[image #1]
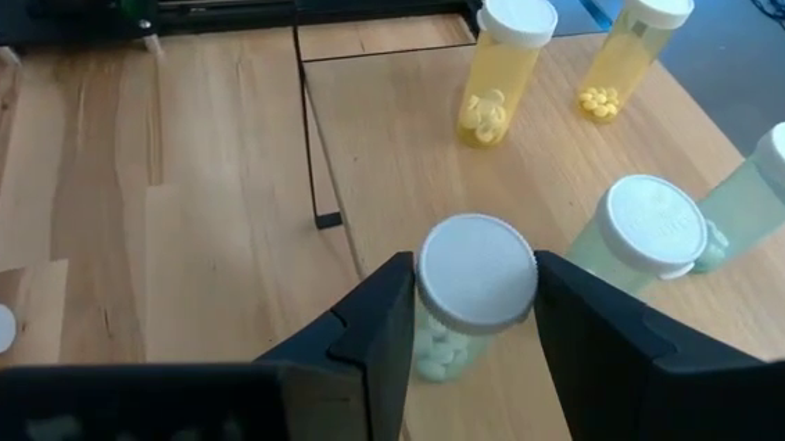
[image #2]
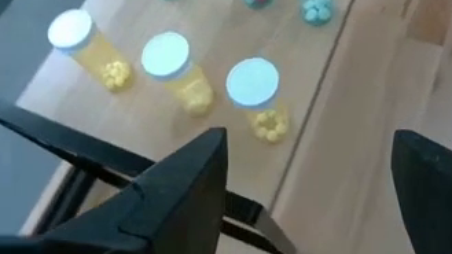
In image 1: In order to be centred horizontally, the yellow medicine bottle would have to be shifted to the left.
